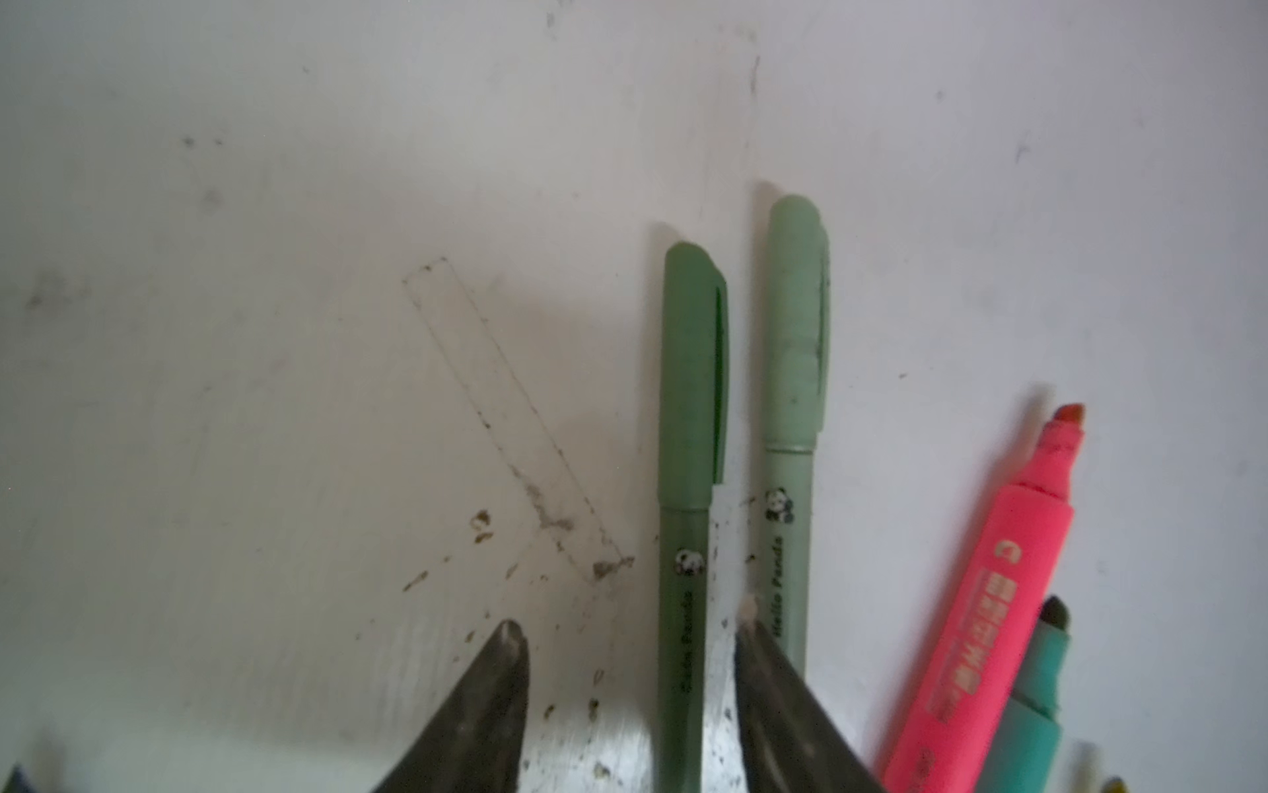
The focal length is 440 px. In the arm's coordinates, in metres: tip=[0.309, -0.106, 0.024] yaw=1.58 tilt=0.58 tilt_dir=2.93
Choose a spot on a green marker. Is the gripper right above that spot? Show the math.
Green marker: pixel (794, 384)
Going straight down, the gripper lands at: (620, 624)
Error right in the picture ≈ 0.040 m
Error up in the picture ≈ 0.054 m
Picture right, in the arm's axes = (cos(yaw), sin(yaw)) = (cos(1.58), sin(1.58)) = (-0.009, 1.000)
Picture up, in the arm's axes = (-sin(yaw), cos(yaw)) = (-1.000, -0.009)
Move = error right × picture right + error up × picture up = 0.040 × (-0.009, 1.000) + 0.054 × (-1.000, -0.009) = (-0.054, 0.040) m
New position = tip + move = (0.309, -0.106) + (-0.054, 0.040) = (0.255, -0.066) m
Distance to move = √((-0.054)² + 0.040²) = 0.067 m
Lined up (within 0.02 m)? 0.067 ≥ 0.02, so no
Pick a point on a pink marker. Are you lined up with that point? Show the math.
Pink marker: pixel (961, 698)
Going straight down, the gripper lands at: (620, 624)
Error right in the picture ≈ 0.079 m
Error up in the picture ≈ -0.015 m
Picture right, in the arm's axes = (cos(yaw), sin(yaw)) = (cos(1.58), sin(1.58)) = (-0.009, 1.000)
Picture up, in the arm's axes = (-sin(yaw), cos(yaw)) = (-1.000, -0.009)
Move = error right × picture right + error up × picture up = 0.079 × (-0.009, 1.000) + (-0.015) × (-1.000, -0.009) = (0.014, 0.079) m
New position = tip + move = (0.309, -0.106) + (0.014, 0.079) = (0.323, -0.027) m
Distance to move = √(0.014² + 0.079²) = 0.080 m
Lined up (within 0.02 m)? 0.080 ≥ 0.02, so no
